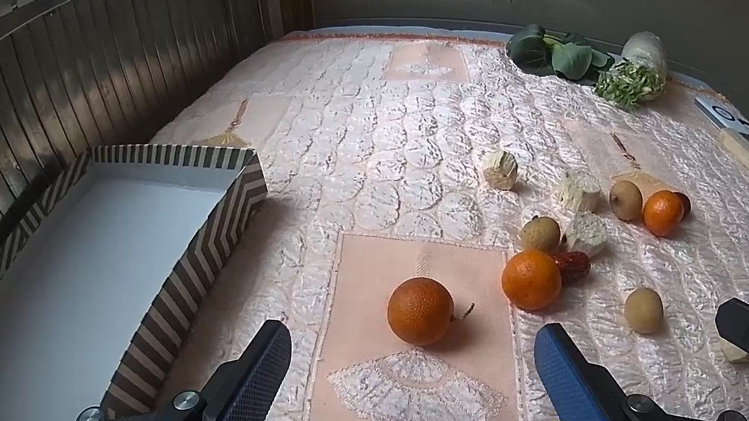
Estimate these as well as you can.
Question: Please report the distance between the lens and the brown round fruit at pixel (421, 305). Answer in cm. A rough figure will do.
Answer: It's 16 centimeters away.

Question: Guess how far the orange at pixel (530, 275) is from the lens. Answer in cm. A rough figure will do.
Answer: Approximately 17 centimeters.

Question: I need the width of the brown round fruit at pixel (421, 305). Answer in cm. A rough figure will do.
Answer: It's about 3 centimeters across.

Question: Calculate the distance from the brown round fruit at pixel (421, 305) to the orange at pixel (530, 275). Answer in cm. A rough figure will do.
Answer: I get 6 centimeters.

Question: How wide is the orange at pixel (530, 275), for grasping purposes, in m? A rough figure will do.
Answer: roughly 0.03 meters

